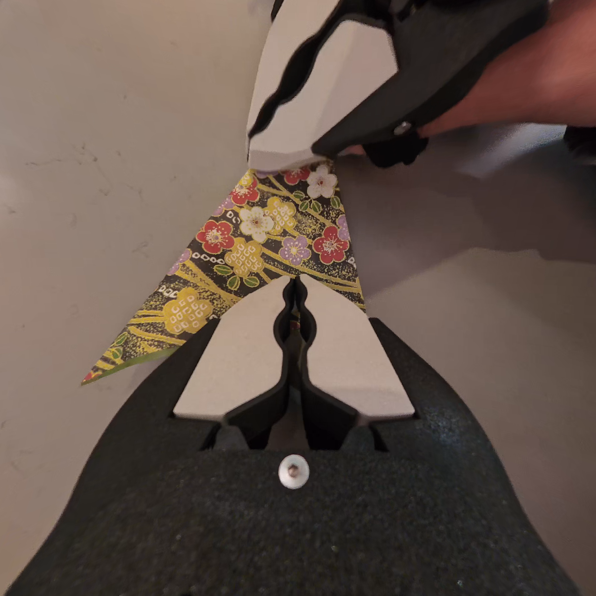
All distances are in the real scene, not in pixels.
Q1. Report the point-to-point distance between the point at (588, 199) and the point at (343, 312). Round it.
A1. ~18 cm.

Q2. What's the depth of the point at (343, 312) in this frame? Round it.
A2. ~10 cm.

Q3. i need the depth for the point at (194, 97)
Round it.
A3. ~16 cm.

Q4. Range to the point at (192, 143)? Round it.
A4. ~16 cm.

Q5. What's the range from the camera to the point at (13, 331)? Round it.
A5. ~14 cm.

